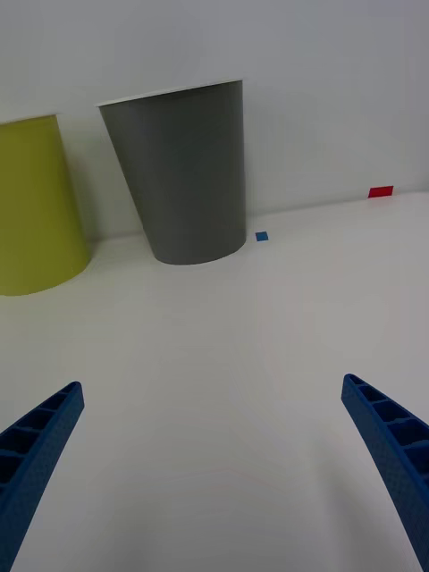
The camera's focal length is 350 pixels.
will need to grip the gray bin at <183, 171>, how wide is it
about 16.9 centimeters

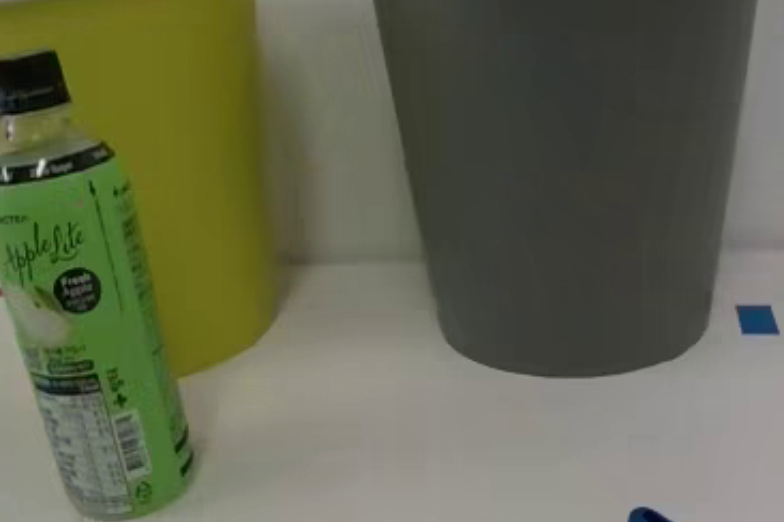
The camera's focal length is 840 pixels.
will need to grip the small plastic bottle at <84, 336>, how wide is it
about 5.9 centimeters

